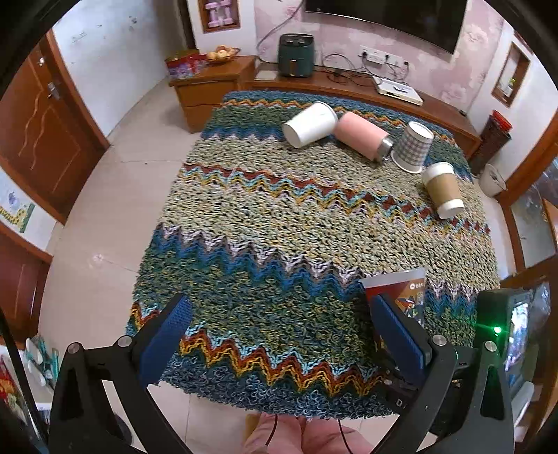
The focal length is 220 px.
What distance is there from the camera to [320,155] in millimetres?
372

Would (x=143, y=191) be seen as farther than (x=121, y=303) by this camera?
Yes

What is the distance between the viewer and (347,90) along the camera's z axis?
3.399ft

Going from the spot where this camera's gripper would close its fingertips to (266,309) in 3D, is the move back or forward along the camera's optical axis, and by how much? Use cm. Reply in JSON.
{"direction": "forward", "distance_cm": 13.3}

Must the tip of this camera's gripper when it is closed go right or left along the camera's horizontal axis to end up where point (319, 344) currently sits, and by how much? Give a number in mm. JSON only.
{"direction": "right", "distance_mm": 50}

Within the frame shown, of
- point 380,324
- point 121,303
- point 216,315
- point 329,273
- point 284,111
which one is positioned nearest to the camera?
point 380,324

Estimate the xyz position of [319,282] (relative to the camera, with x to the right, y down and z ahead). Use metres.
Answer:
(0.052, 0.065, 0.278)

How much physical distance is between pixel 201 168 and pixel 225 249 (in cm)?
16.7

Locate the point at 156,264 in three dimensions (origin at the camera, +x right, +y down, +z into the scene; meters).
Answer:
(-0.191, 0.048, 0.291)

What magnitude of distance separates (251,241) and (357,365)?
0.740 ft

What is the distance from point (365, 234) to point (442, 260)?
150mm

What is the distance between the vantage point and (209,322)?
0.257 m

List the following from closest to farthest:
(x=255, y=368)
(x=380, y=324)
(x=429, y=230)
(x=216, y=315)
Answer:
(x=380, y=324)
(x=255, y=368)
(x=216, y=315)
(x=429, y=230)

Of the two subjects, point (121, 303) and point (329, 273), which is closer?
point (329, 273)

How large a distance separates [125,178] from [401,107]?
76.83 inches

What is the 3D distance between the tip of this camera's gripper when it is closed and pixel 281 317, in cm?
14.7

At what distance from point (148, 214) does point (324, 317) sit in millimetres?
1225

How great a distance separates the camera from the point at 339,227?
30.8 centimetres

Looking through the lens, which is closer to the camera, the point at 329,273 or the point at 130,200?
the point at 329,273

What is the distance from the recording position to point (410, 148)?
320 millimetres

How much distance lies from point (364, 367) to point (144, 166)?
5.448 feet

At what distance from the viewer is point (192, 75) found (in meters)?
0.968

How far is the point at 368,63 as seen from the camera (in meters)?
1.087

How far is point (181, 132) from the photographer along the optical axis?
142.5 centimetres

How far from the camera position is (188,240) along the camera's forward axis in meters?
0.308

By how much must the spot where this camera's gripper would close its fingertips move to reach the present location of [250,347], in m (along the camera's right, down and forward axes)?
(-0.037, 0.110, 0.113)

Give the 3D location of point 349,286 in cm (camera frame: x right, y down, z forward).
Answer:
(9.4, 7.2, 27.3)
